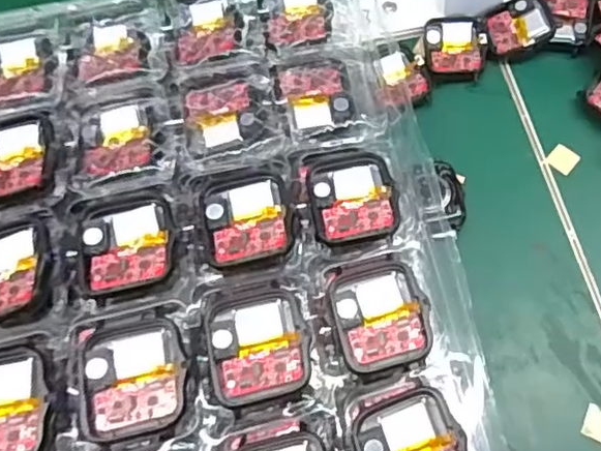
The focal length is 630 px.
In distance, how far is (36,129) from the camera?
1.057ft

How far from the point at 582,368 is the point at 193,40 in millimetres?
263

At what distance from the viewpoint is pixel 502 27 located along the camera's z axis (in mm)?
373

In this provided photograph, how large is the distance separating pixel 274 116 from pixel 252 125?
0.012 m

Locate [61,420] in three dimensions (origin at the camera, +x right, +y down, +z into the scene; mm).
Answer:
(-87, 73, 267)

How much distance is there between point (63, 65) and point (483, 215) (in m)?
0.231

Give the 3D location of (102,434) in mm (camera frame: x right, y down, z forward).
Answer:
(-71, 77, 260)

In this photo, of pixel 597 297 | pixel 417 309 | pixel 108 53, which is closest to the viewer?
pixel 417 309

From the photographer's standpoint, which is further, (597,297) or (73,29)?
(73,29)

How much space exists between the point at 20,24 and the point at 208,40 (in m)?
0.098

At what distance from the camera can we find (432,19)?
1.262 ft

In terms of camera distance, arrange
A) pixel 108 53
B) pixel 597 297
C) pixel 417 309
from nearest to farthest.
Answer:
1. pixel 417 309
2. pixel 597 297
3. pixel 108 53

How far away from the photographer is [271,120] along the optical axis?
311mm

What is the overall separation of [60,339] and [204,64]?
0.475 feet

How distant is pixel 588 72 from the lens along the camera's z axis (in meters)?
0.358

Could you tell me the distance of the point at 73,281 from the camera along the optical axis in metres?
0.284

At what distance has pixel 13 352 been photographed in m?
0.279

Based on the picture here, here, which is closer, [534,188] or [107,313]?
[107,313]

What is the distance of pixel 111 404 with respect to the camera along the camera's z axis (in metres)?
0.264

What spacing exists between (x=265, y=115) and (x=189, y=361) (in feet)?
0.396

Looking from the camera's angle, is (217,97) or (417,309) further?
(217,97)

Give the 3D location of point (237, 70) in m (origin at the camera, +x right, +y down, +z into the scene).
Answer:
(-0.030, -0.079, 0.327)

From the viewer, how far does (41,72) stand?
34.5 cm
